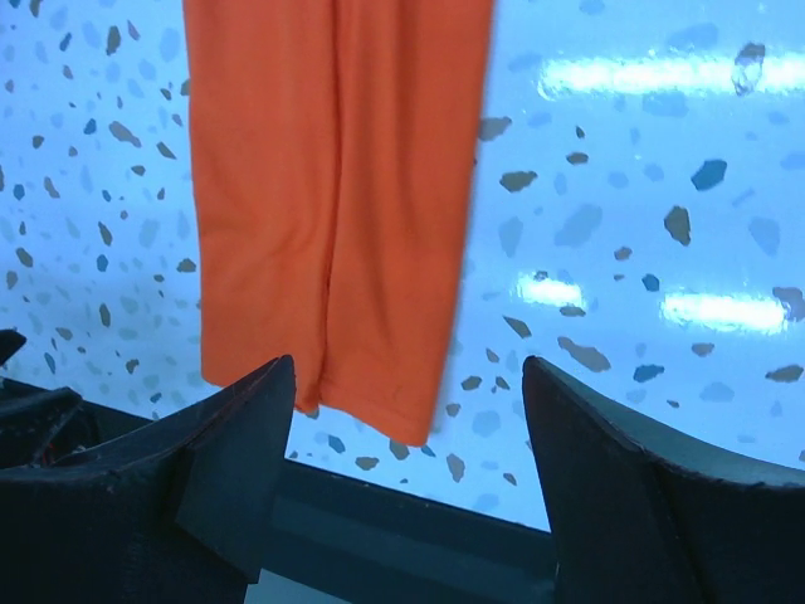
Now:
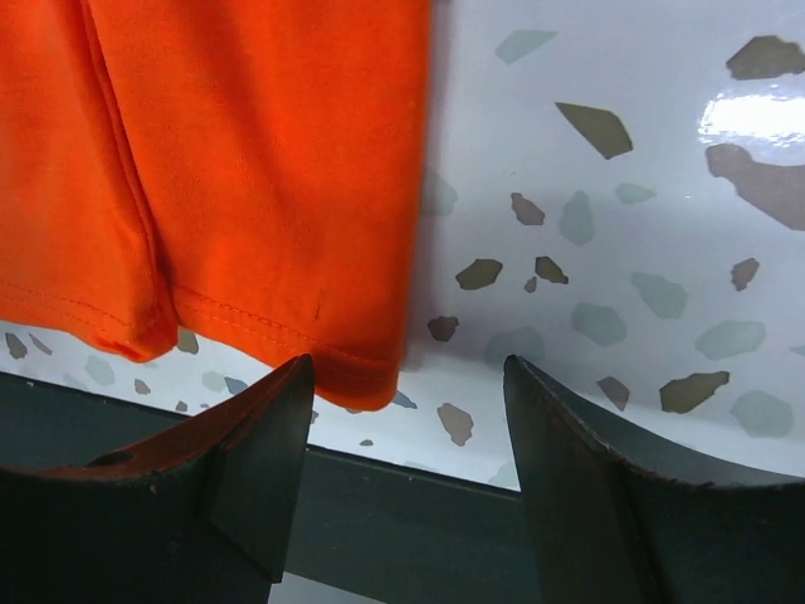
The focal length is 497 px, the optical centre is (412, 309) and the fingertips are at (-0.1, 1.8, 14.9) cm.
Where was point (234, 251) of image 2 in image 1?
[359, 361]
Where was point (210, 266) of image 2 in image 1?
[344, 368]
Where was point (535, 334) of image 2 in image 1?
[496, 414]
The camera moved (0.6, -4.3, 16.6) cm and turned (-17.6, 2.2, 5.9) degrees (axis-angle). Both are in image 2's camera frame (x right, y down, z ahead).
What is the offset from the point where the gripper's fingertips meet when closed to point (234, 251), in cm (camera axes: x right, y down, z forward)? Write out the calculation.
In image 1: (359, 361)
Lens distortion: small
Corrected for the turn = (359, 361) rotated by (17.6, -2.2, -5.9) degrees = (336, 213)
Shift in x = 336 − 234 = 102 px
Pixels from centre = 336 − 412 = -76 px
Depth = (focal length × move right − pixels from centre × move ahead) ÷ shift = (497 × 0.6 − (-76) × 16.6) ÷ 102 = (298.2 − (-1261.6)) ÷ 102 = 1559.8 ÷ 102 = 15.3 cm
Right of the camera = (x − centre x) × depth ÷ focal length = (234 − 412) × 15.3 ÷ 497 = -5.5 cm
Down from the camera = (y − centre y) × depth ÷ focal length = (251 − 309) × 15.3 ÷ 497 = -1.8 cm
Offset = (right, down, depth) − fingertips = (-5.5, -1.8, 15.3) − (-0.1, 1.8, 14.9) = (-5.4, -3.6, 0.4) cm
Between the fingers? no
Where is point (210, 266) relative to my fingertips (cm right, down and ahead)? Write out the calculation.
In image 1: (344, 368)
Lens distortion: small
Corrected for the turn = (344, 368) rotated by (17.6, -2.2, -5.9) degrees = (322, 222)
Shift in x = 322 − 210 = 112 px
Pixels from centre = 322 − 412 = -90 px
Depth = (focal length × move right − pixels from centre × move ahead) ÷ shift = (497 × 0.6 − (-90) × 16.6) ÷ 112 = (298.2 − (-1494)) ÷ 112 = 1792.2 ÷ 112 = 16.0 cm
Right of the camera = (x − centre x) × depth ÷ focal length = (210 − 412) × 16.0 ÷ 497 = -6.5 cm
Down from the camera = (y − centre y) × depth ÷ focal length = (266 − 309) × 16.0 ÷ 497 = -1.4 cm
Offset = (right, down, depth) − fingertips = (-6.5, -1.4, 16.0) − (-0.1, 1.8, 14.9) = (-6.4, -3.2, 1.1) cm
Between the fingers? no
